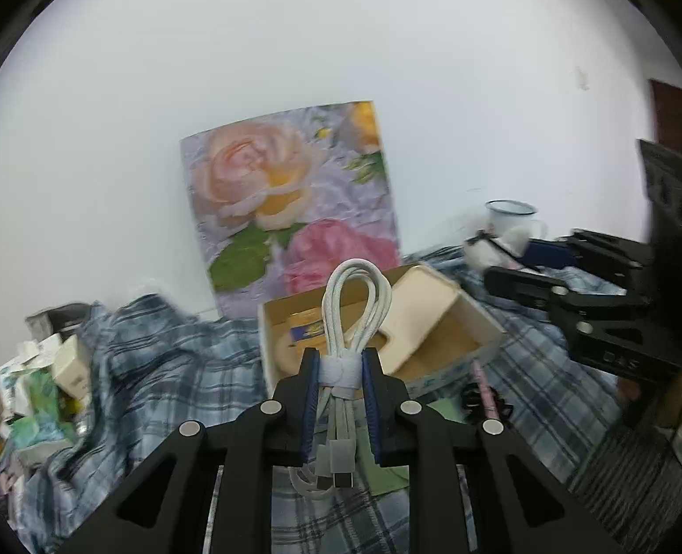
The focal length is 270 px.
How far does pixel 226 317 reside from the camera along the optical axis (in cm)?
36.4

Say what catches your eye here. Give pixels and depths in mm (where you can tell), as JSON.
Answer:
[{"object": "blue plaid cloth", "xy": [163, 363], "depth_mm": 295}, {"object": "coiled white cable", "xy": [355, 296]}, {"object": "open cardboard box", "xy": [480, 322], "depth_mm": 280}]

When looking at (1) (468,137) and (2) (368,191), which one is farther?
(1) (468,137)

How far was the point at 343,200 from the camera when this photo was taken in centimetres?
38.9

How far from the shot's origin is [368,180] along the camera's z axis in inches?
15.34

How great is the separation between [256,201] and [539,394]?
0.426 metres

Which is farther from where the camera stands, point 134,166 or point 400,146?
point 400,146

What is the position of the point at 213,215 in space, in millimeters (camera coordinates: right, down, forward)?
(-182, -89, 352)

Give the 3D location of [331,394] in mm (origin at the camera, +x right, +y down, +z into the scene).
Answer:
(-4, 49, 107)

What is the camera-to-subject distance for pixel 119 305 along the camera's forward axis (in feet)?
1.241

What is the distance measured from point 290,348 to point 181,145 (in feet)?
1.091

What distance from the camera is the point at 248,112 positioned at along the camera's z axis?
0.340 metres

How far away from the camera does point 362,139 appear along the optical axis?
374mm

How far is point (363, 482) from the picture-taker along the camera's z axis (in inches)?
6.80

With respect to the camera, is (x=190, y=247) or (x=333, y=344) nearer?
(x=333, y=344)

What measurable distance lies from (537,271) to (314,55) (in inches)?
17.00

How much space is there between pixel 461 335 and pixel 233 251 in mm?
328

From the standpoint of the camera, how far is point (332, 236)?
1.300ft
